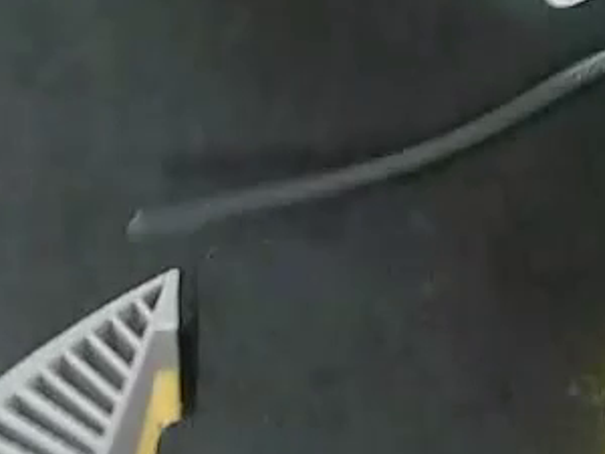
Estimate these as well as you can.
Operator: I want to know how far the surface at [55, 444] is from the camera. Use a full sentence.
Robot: The photo places the surface at [55, 444] at a depth of 96 millimeters.
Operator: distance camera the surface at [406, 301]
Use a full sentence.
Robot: The distance between the lens and the surface at [406, 301] is 189 millimeters.
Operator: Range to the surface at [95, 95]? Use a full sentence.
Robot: The photo places the surface at [95, 95] at a depth of 192 millimeters.
